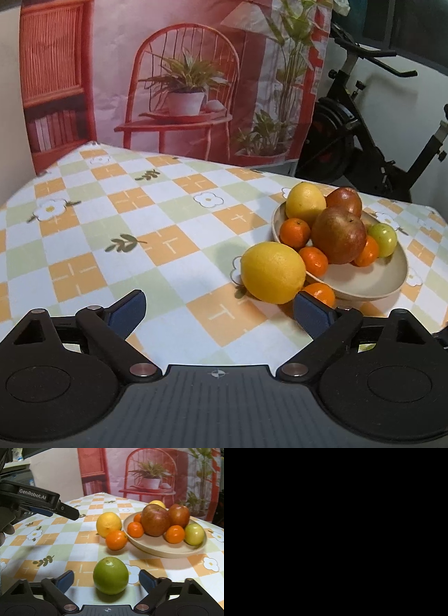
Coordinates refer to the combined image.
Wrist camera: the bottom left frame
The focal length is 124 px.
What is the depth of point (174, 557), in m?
0.183
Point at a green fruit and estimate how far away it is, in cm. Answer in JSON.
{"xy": [110, 575], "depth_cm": 13.3}
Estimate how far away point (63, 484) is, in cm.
114.6
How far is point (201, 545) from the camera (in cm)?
19.4
